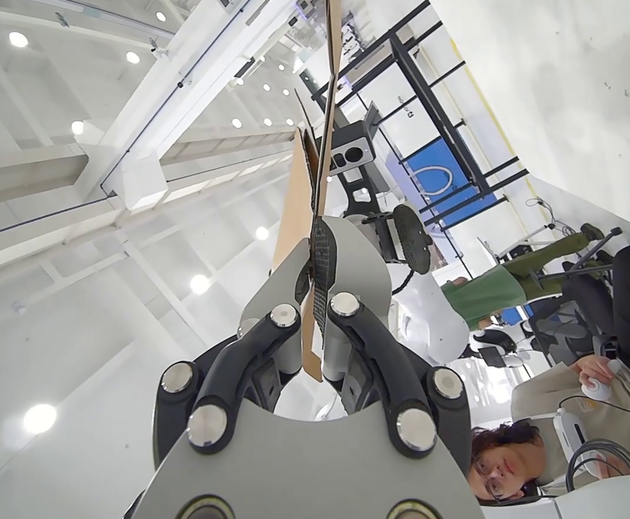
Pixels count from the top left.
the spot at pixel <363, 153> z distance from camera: 0.265 metres
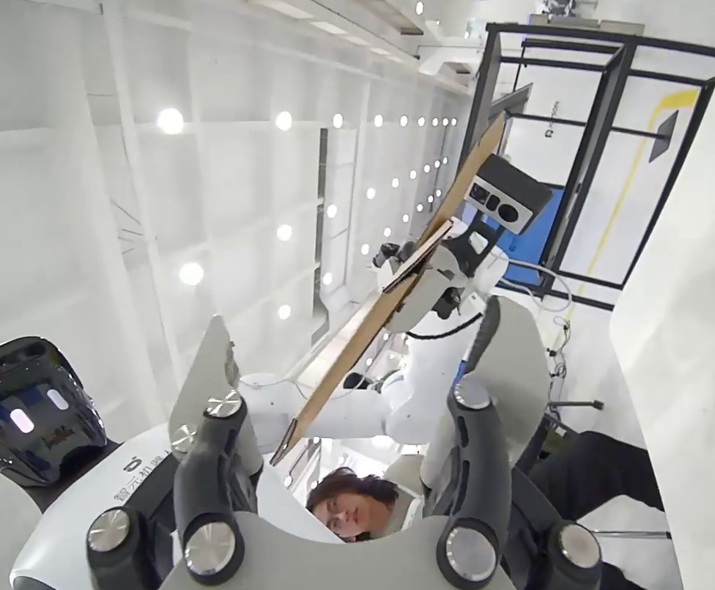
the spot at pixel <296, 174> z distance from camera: 4.669 metres
